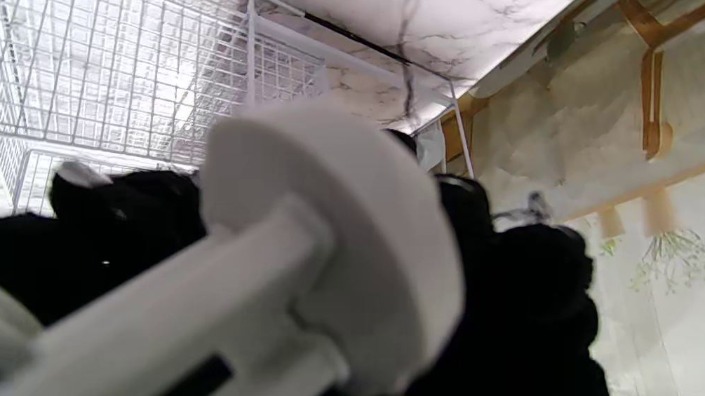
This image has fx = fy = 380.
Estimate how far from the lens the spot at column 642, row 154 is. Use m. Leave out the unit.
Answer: 0.459
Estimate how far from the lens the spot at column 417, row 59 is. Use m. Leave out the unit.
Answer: 0.422
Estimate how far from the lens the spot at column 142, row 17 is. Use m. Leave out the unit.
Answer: 0.328
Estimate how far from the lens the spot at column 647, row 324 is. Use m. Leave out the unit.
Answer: 0.415
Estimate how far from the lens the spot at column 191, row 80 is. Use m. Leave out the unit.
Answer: 0.417
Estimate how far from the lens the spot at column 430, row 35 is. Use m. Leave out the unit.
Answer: 0.388
